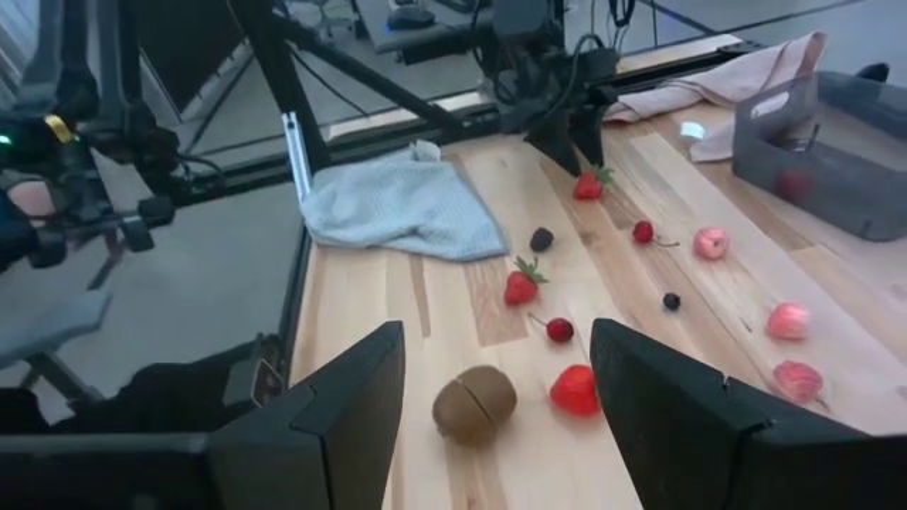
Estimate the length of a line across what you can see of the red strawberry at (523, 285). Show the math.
Actual size: about 4.8 cm
Endpoints: (514, 305), (536, 260)
Size in pixels = sqrt((536 - 514)^2 + (305 - 260)^2) = 50 px
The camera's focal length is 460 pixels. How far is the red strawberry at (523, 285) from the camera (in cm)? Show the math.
Distance = focal length * actual size / size in pixels = 460 * 4.8 / 50 = 44.2 cm
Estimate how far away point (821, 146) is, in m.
0.553
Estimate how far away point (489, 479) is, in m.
0.335
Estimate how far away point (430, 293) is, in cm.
48.9
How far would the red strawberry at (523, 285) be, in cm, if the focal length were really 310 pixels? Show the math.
Distance = focal length * actual size / size in pixels = 310 * 4.8 / 50 = 29.8 cm
